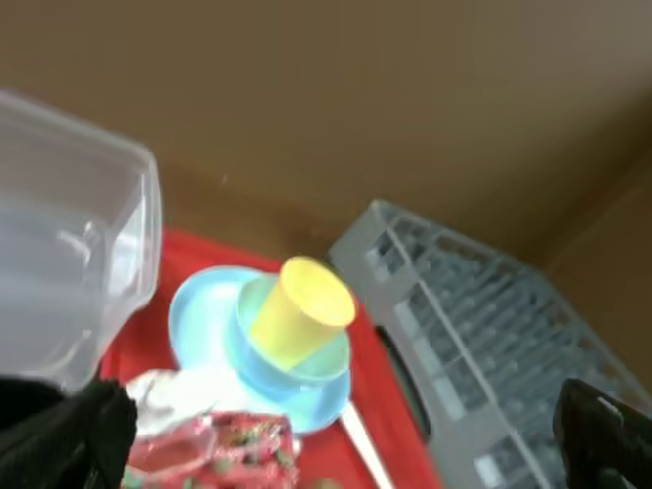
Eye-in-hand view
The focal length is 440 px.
To bring the tool in line with the red tray at (140, 352), nudge it left.
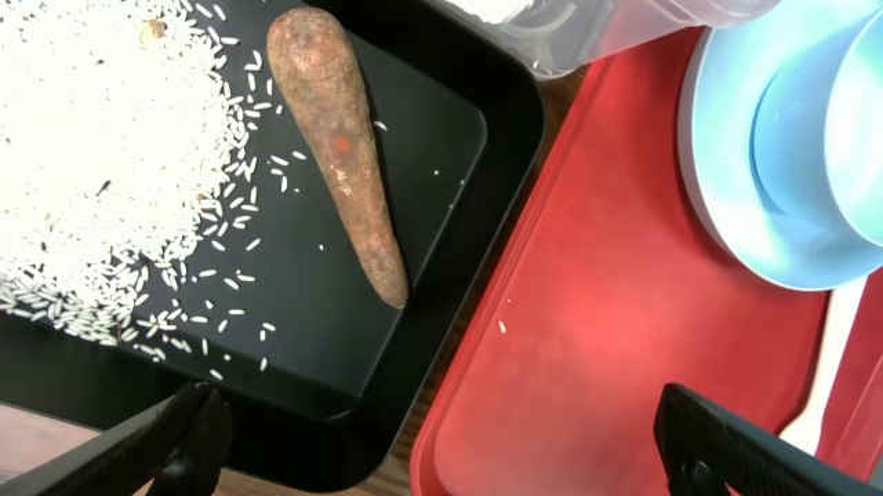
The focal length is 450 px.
To bring the tool in line with the white spoon at (802, 433), nudge it right.
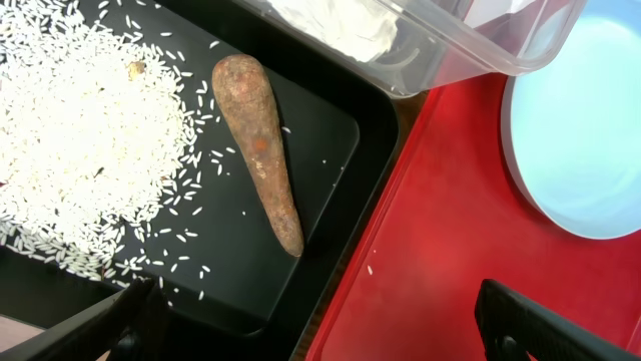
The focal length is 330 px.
To bring the tool in line with the black tub at (243, 325), nudge it left.
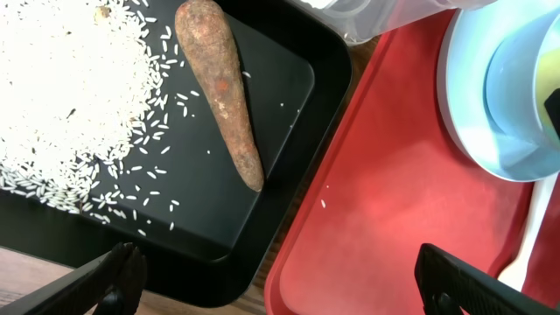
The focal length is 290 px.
To bring the tool in line with the red tray at (401, 195), nudge it right.
